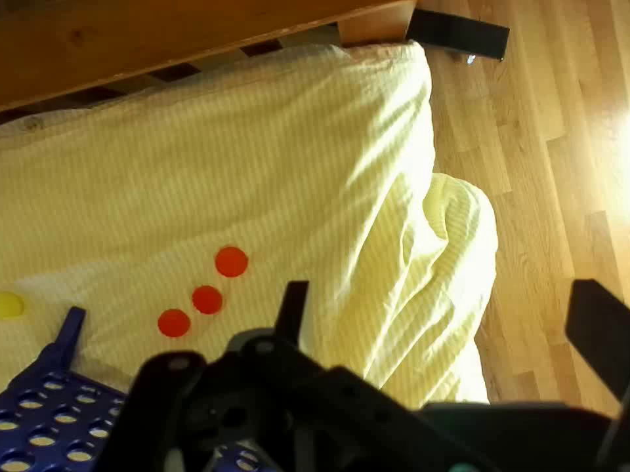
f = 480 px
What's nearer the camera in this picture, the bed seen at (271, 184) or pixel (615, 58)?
The bed seen at (271, 184).
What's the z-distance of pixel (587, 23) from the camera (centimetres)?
About 116.5 centimetres.
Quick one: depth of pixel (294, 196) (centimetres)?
About 48.4 centimetres.
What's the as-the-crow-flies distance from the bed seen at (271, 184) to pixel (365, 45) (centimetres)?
About 18.2 centimetres.
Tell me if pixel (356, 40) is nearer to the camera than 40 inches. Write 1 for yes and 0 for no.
1
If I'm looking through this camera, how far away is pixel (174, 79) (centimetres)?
About 49.9 centimetres.
